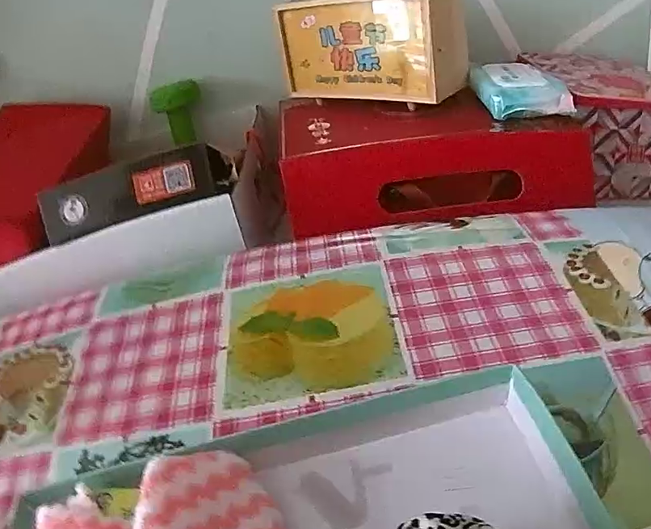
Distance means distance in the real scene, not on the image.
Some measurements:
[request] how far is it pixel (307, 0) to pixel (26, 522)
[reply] The distance is about 58.5 cm.
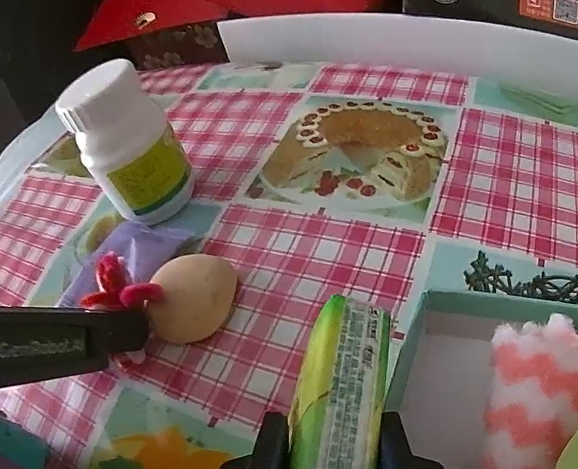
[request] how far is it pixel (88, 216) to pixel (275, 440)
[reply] The distance is about 26.9 cm.
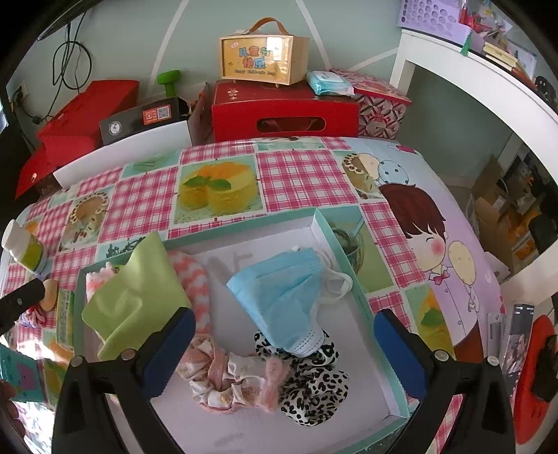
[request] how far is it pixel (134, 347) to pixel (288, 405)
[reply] The distance is about 11.9 cm.
